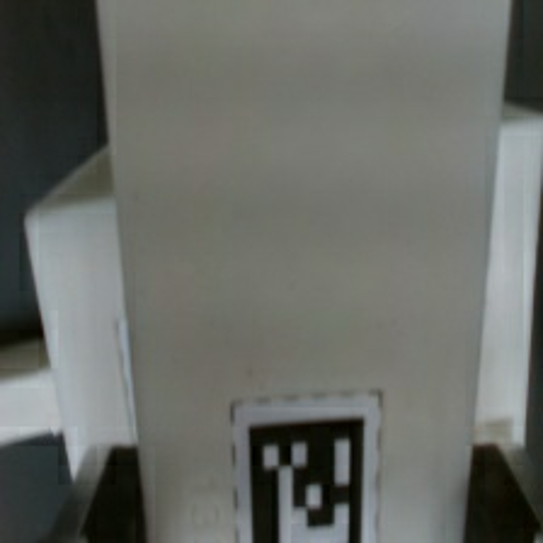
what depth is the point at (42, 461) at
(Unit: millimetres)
around 250 mm
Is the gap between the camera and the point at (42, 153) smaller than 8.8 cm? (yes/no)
no
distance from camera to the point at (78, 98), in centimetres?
around 21.3 cm
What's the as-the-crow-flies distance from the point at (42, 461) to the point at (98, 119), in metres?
around 0.134 m
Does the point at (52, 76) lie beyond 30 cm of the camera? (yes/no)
no
